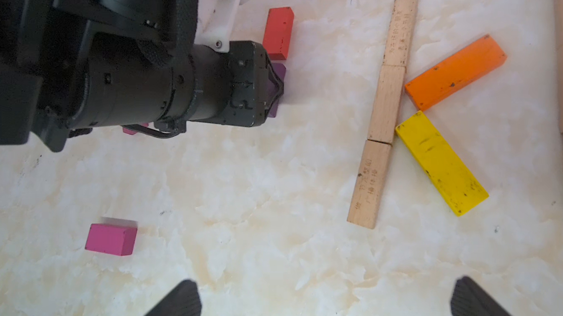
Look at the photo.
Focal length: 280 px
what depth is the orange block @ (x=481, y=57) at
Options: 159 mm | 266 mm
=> 266 mm
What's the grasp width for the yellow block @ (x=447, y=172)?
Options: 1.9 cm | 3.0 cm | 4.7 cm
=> 3.0 cm
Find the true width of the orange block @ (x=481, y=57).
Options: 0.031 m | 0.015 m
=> 0.031 m
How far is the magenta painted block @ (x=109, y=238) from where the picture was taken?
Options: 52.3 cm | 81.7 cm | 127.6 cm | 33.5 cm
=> 33.5 cm
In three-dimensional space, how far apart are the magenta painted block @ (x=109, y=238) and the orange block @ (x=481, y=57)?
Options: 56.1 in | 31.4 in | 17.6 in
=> 17.6 in
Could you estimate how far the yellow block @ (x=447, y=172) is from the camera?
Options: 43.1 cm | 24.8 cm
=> 24.8 cm
